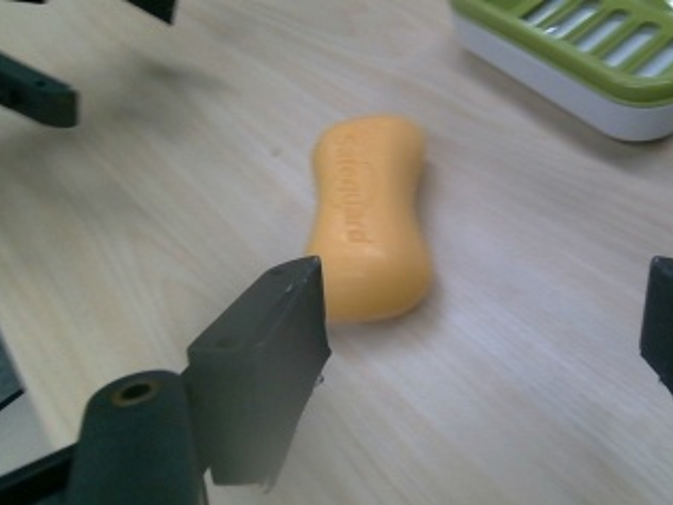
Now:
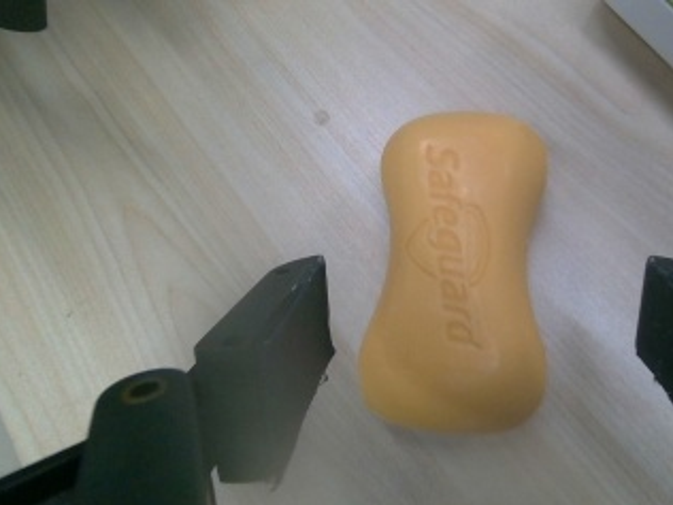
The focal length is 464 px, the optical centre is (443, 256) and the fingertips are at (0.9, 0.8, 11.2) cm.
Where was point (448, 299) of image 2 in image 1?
[349, 218]
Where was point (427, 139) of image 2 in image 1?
[335, 133]
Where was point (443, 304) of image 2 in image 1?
[346, 221]
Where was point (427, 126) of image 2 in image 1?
[336, 128]
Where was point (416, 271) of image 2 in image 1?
[328, 207]
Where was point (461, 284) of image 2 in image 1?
[358, 208]
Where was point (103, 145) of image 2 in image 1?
[117, 198]
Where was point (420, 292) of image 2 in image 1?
[331, 218]
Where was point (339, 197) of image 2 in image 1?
[289, 198]
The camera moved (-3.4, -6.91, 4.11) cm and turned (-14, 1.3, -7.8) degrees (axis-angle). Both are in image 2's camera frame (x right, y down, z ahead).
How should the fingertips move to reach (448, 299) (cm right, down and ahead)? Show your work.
Match in image 1: (349, 218)
Lens distortion: small
Without the rotation = (349, 218) rotated by (14, -1.3, 7.8) degrees = (347, 85)
Shift in y = 85 - 299 = -214 px
Pixels from centre = 85 - 256 = -171 px
Depth = (focal length * move down - pixels from centre * move ahead) / shift = (464 * (-6.91) - (-171) * 4.11) / (-214) = (-3206.24 - (-702.81)) / (-214) = -2503.43 / (-214) = 11.7 cm
Right of the camera = (x - centre x) * depth / focal length = (448 - 443) * 11.7 / 464 = 0.1 cm
Down from the camera = (y - centre y) * depth / focal length = (299 - 256) * 11.7 / 464 = 1.1 cm
Offset = (right, down, depth) - fingertips = (0.1, 1.1, 11.7) - (0.9, 0.8, 11.2) = (-0.8, 0.3, 0.5) cm
Between the fingers? yes
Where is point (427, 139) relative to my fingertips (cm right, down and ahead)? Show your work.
Match in image 1: (335, 133)
Lens distortion: small
Without the rotation = (335, 133) rotated by (14, -1.3, 7.8) degrees = (340, -17)
Shift in y = -17 - 139 = -156 px
Pixels from centre = -17 - 256 = -273 px
Depth = (focal length * move down - pixels from centre * move ahead) / shift = (464 * (-6.91) - (-273) * 4.11) / (-156) = (-3206.24 - (-1122.03)) / (-156) = -2084.21 / (-156) = 13.4 cm
Right of the camera = (x - centre x) * depth / focal length = (427 - 443) * 13.4 / 464 = -0.5 cm
Down from the camera = (y - centre y) * depth / focal length = (139 - 256) * 13.4 / 464 = -3.4 cm
Offset = (right, down, depth) - fingertips = (-0.5, -3.4, 13.4) - (0.9, 0.8, 11.2) = (-1.4, -4.2, 2.2) cm
Between the fingers? no
